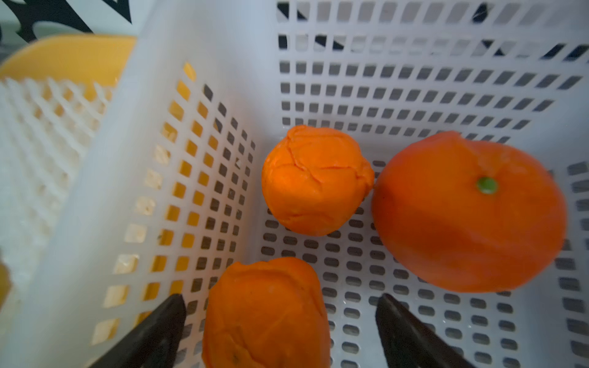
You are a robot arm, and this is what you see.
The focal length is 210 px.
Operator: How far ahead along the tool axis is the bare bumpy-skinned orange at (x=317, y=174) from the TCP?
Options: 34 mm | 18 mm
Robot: 34 mm
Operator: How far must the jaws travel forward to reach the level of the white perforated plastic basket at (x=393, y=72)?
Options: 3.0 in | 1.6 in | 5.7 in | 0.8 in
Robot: 3.0 in
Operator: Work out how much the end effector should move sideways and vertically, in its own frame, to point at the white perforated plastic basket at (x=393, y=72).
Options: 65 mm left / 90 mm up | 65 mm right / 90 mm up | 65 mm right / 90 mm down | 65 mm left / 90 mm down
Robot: 65 mm right / 90 mm up
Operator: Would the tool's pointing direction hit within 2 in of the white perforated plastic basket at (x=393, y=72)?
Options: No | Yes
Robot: No
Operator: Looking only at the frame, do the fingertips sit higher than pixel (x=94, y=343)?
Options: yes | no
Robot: yes
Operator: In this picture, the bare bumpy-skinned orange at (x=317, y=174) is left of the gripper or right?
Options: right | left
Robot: right
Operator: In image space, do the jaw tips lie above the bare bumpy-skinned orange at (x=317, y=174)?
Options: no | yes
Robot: no
